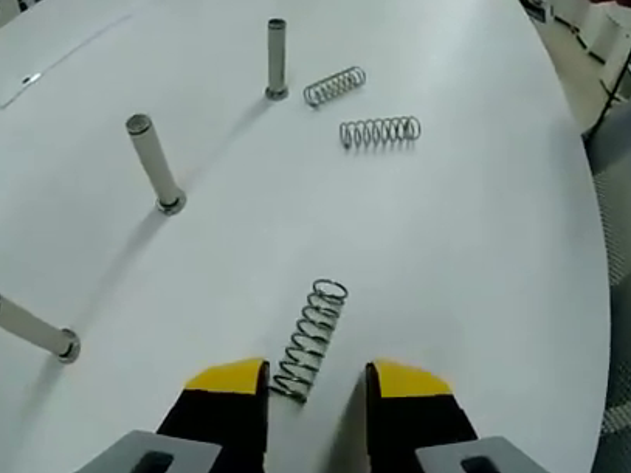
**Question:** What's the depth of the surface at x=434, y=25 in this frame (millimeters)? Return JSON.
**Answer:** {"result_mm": 329}

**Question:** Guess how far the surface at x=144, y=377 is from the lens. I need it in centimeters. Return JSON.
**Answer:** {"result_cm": 11.9}

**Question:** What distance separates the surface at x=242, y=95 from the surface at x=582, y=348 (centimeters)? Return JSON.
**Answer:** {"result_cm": 27.7}

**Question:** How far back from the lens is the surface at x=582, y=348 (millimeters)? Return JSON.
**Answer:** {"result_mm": 133}

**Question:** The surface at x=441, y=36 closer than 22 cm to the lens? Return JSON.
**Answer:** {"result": false}

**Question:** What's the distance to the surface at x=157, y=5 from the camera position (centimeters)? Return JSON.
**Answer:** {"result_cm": 33.2}

